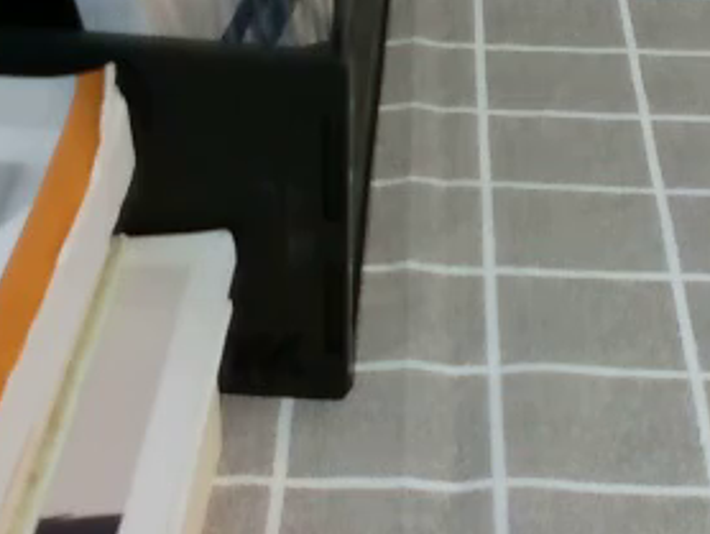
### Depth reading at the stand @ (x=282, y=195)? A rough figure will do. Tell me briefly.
About 0.32 m.

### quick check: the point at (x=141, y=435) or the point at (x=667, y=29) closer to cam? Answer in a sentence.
The nearer one is the point at (x=141, y=435).

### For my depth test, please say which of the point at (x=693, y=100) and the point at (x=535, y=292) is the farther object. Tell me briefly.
Looks like the point at (x=693, y=100).

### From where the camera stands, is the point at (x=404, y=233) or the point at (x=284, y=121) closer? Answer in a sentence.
It's the point at (x=284, y=121).

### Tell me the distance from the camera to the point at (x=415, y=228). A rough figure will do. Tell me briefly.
Somewhere near 0.41 m.

